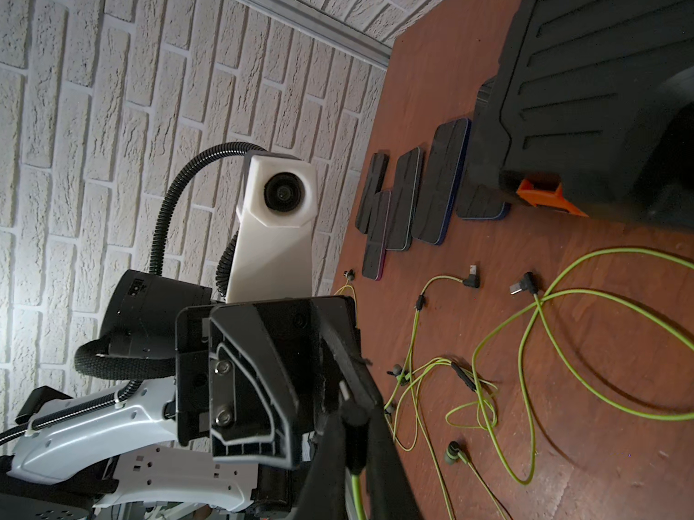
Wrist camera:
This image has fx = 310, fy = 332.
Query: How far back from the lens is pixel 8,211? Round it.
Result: 60 cm
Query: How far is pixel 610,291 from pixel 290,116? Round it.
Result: 66 cm
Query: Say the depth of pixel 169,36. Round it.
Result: 60 cm
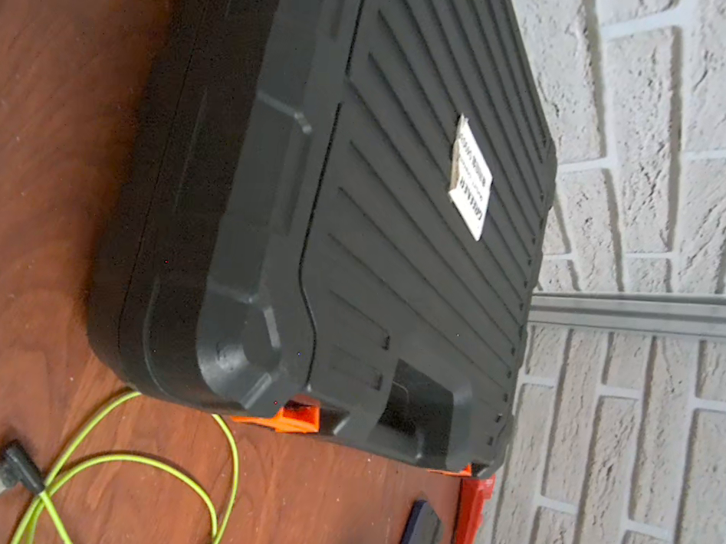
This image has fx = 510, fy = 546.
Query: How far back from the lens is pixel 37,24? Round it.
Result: 17 cm
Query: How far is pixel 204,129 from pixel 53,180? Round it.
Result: 6 cm
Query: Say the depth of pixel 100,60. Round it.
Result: 19 cm
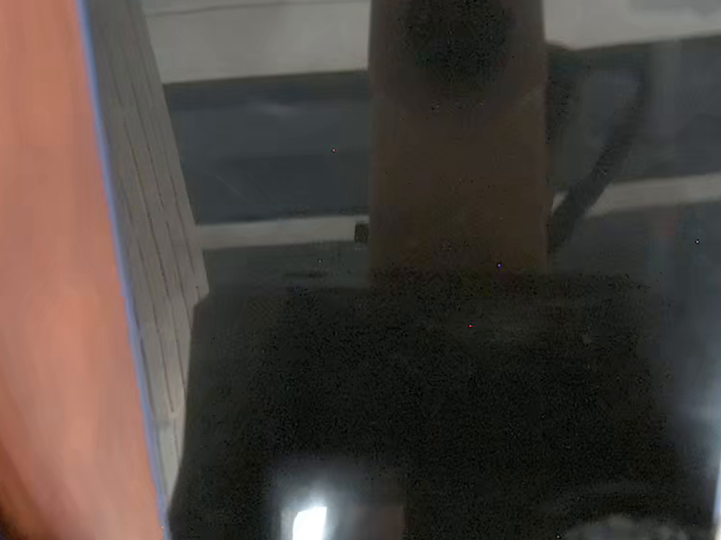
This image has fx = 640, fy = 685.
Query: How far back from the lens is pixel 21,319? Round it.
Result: 10 cm
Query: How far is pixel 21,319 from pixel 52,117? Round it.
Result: 3 cm
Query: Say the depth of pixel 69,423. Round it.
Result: 10 cm
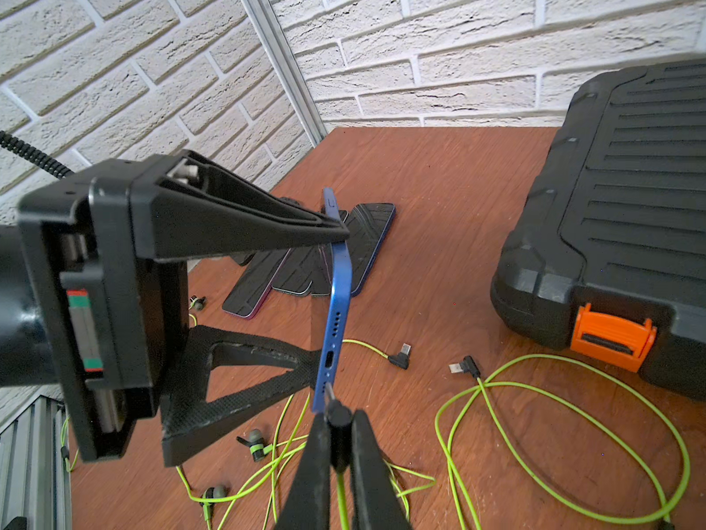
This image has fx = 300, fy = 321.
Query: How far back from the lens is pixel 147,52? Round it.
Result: 48 cm
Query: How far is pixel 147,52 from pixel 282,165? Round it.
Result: 30 cm
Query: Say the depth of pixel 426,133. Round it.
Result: 52 cm
